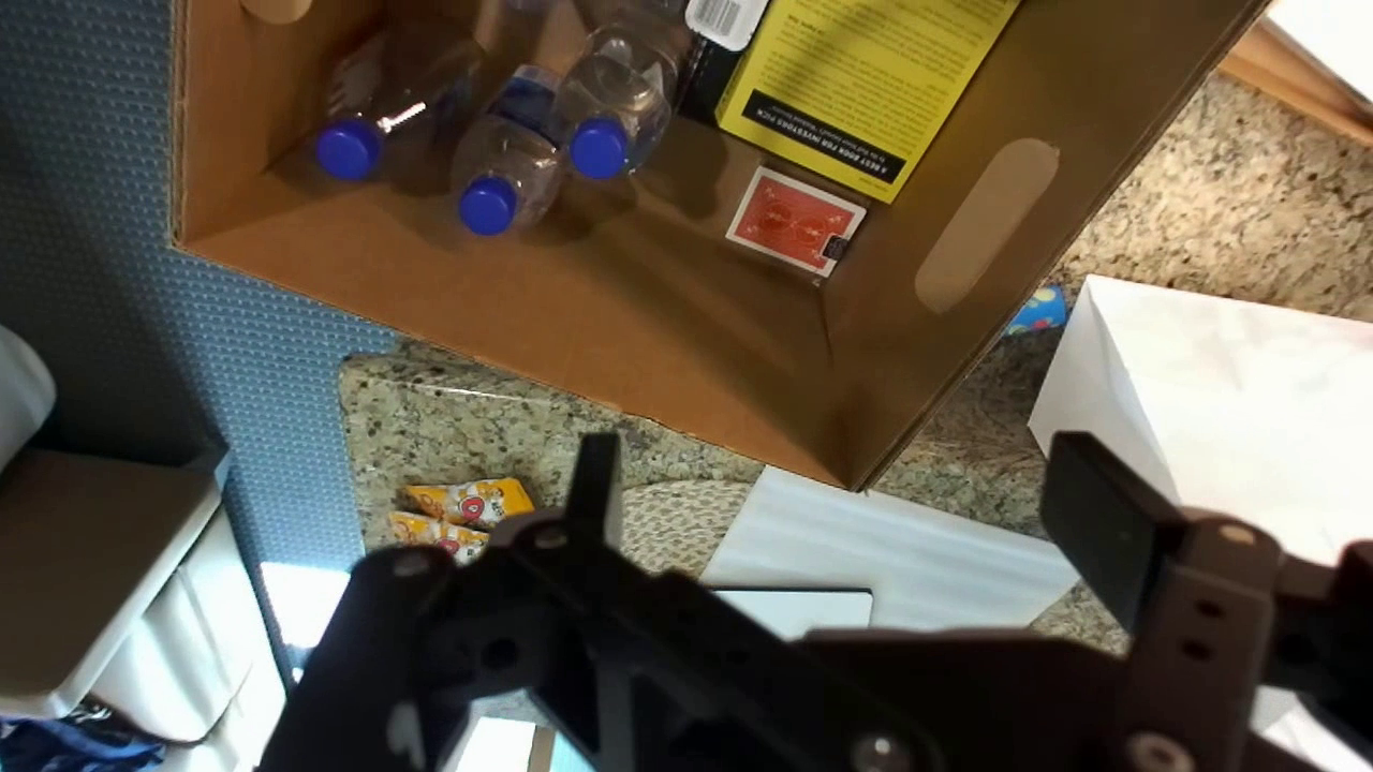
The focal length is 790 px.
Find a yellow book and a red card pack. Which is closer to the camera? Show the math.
Yellow book: at (869, 85), depth ≈ 52.3 cm
Red card pack: at (797, 220), depth ≈ 60.7 cm
Comparison: 52.3 < 60.7
Closer: yellow book
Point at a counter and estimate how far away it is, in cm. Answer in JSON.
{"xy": [516, 413], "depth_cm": 62.3}
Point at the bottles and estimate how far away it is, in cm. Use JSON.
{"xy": [508, 166], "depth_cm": 46.6}
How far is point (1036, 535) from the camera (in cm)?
67.8
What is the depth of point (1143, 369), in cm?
51.8
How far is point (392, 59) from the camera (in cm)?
50.8
